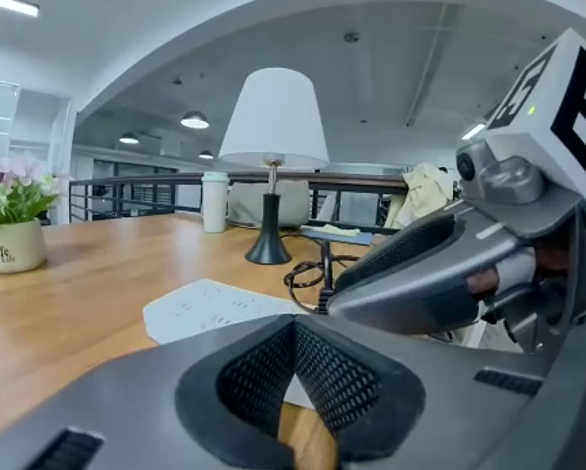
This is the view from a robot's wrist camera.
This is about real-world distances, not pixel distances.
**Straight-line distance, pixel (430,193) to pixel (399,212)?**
Around 0.143m

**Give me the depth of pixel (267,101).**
Around 0.289m

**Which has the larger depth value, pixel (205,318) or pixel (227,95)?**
Pixel (227,95)

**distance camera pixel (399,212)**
Around 0.752m

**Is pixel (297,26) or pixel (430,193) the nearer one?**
Pixel (430,193)

